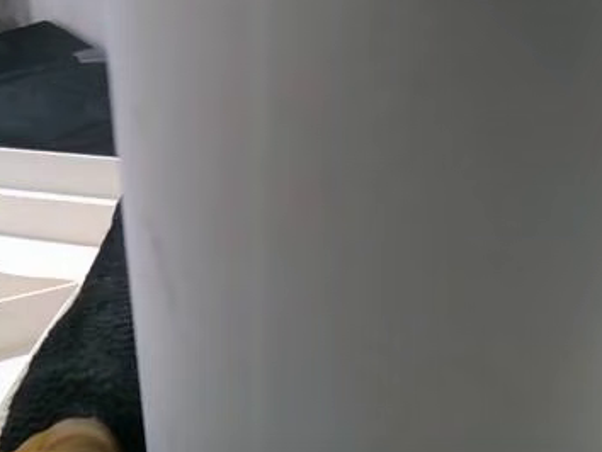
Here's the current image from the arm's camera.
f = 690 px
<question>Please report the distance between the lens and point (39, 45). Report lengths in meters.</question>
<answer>0.849 m</answer>
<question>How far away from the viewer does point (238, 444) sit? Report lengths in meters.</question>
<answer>0.068 m</answer>
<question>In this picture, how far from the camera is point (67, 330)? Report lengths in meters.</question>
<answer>0.075 m</answer>
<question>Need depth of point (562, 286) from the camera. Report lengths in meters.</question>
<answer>0.059 m</answer>
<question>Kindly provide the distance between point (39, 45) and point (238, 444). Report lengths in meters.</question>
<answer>0.886 m</answer>
